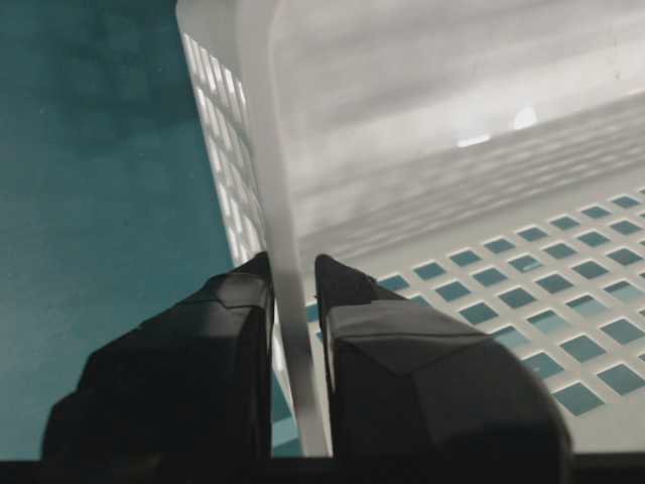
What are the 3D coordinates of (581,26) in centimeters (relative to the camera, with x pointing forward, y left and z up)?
(23.7, -10.0, 7.8)

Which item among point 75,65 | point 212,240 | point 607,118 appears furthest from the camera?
point 607,118

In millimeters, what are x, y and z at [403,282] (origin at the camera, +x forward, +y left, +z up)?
(228, -33, -16)

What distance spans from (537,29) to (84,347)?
0.634 ft

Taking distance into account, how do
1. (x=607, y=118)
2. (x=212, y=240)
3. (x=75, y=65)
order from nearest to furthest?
(x=75, y=65), (x=212, y=240), (x=607, y=118)

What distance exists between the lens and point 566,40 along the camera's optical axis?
0.238 metres

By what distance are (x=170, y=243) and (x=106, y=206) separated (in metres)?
0.024

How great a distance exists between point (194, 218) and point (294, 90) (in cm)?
5.3

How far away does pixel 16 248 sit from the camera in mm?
193

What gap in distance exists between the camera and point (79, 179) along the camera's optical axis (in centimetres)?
19.3

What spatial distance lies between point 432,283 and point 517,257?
0.035m

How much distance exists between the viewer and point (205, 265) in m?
0.219

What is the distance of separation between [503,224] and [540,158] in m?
0.033

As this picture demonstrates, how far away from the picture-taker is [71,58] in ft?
0.590

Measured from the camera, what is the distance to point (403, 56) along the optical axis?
215 mm

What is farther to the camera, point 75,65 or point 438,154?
point 438,154

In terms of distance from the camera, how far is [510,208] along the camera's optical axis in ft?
0.850

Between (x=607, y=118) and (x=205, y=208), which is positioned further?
(x=607, y=118)

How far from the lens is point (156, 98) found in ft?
0.633

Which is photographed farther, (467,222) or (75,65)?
(467,222)

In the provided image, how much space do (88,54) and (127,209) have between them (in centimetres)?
4.8

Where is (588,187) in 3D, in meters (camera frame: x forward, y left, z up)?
(0.267, -0.115, 0.021)

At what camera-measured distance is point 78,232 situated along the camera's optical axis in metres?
0.199
